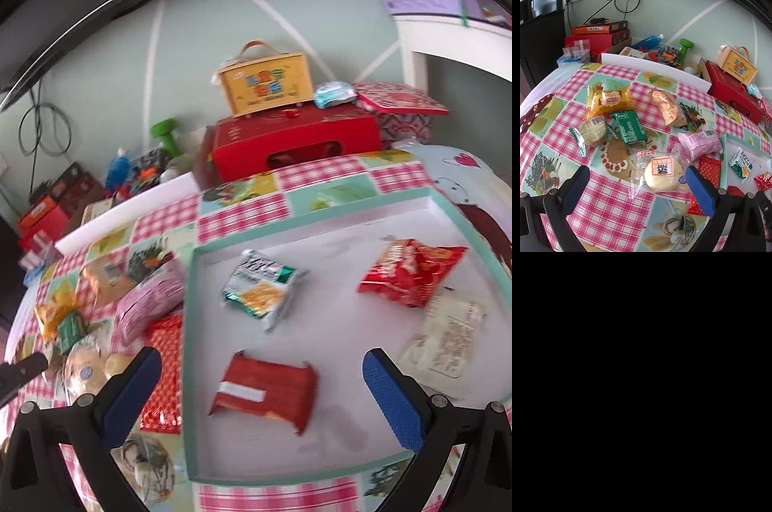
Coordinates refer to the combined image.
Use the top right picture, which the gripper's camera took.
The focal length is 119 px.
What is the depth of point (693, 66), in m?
0.40
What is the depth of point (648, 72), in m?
0.34
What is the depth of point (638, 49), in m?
0.47
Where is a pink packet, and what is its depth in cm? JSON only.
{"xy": [699, 144], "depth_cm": 19.7}
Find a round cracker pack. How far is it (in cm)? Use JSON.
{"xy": [592, 133], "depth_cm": 19.8}
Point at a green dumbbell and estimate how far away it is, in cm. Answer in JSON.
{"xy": [684, 49], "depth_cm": 44.7}
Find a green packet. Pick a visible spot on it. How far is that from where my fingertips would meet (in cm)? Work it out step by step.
Where the fingertips would meet: at (636, 164), depth: about 13.1 cm
Green packet: at (630, 128), depth: about 20.6 cm
Ahead = object depth - fingertip depth = 20.6 - 13.1 = 7.5 cm
Right of the fingertips: about -1.1 cm
Down from the fingertips: about -4.4 cm
Total distance = sqrt(ahead^2 + right^2 + down^2) = sqrt(7.5^2 + (-1.1)^2 + (-4.4)^2) = 8.8 cm
